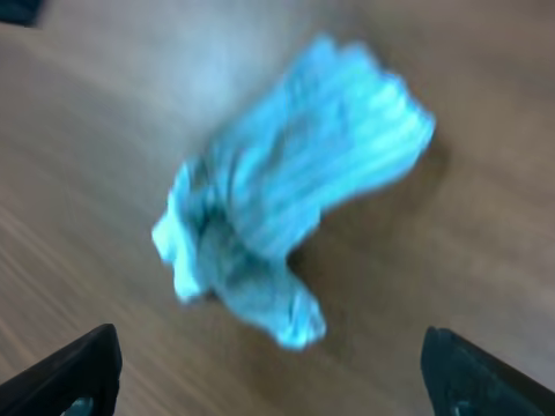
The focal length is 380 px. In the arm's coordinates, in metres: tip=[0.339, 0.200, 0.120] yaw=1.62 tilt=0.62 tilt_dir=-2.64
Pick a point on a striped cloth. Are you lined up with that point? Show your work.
Striped cloth: at (331, 139)
Where the gripper would land if lowered vertically: (348, 293)
Error right in the picture ~ -0.002 m
Error up in the picture ~ 0.081 m
Picture right, in the arm's axes = (cos(yaw), sin(yaw)) = (cos(1.62), sin(1.62)) = (-0.049, 0.999)
Picture up, in the arm's axes = (-sin(yaw), cos(yaw)) = (-0.999, -0.049)
Move = error right * picture right + error up * picture up = -0.002 * (-0.049, 0.999) + 0.081 * (-0.999, -0.049) = (-0.081, -0.006) m
New position = tip + move = (0.339, 0.200) + (-0.081, -0.006) = (0.258, 0.194) m
Distance to move = sqrt((-0.081)**2 + (-0.006)**2) = 0.081 m
Lined up (within 0.02 m)? 0.081 >= 0.02, so no
